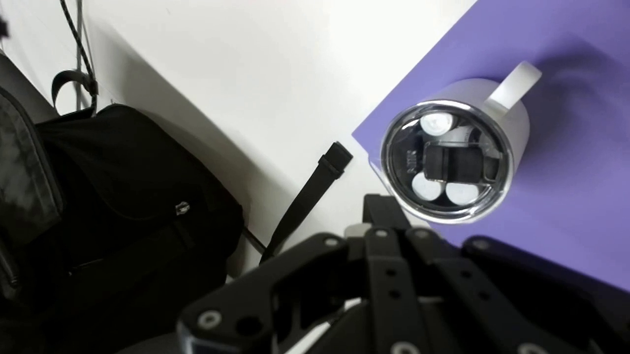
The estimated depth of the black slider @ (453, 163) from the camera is 232 mm.
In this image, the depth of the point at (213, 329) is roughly 83 mm.
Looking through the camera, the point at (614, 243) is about 284 mm away.
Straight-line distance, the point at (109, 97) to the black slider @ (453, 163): 614 mm.
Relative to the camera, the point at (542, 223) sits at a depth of 308 mm.
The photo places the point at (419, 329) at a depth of 75 mm.
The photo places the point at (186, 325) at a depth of 82 mm.
